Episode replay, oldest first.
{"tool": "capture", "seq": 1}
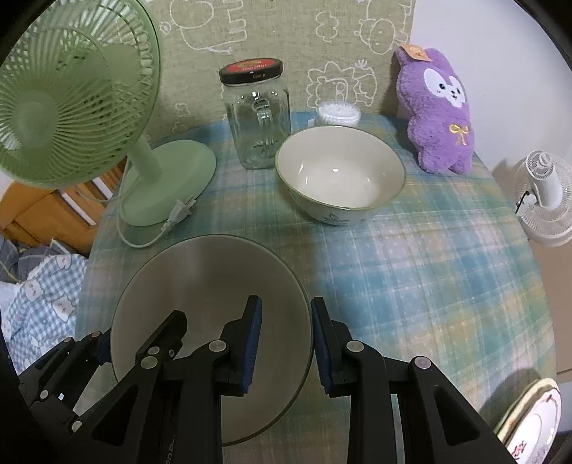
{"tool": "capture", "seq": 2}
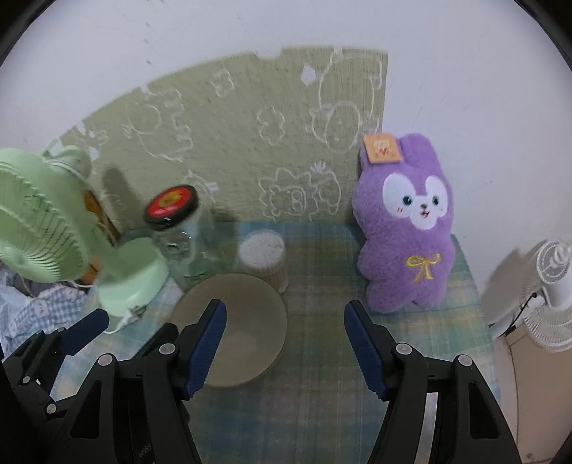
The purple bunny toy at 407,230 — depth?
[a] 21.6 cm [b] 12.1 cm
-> a
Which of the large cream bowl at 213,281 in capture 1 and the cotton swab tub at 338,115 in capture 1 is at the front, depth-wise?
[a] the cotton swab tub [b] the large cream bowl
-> b
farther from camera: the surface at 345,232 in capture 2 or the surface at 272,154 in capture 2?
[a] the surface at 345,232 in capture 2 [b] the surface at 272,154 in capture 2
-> a
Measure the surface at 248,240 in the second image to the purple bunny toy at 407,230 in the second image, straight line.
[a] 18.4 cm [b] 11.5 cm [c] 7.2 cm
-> a
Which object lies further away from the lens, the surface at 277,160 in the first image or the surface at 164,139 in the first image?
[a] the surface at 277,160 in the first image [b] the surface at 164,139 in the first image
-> b
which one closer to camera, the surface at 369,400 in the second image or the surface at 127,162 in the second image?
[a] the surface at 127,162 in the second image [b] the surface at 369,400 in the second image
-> b
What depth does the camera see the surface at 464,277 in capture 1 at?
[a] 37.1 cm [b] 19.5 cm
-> b
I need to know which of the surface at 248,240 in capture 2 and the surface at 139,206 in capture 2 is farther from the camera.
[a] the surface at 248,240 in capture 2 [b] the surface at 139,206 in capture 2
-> b
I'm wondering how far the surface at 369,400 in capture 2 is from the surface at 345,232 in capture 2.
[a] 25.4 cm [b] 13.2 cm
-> a
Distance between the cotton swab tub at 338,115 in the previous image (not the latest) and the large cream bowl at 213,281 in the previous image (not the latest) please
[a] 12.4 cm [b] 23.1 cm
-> b
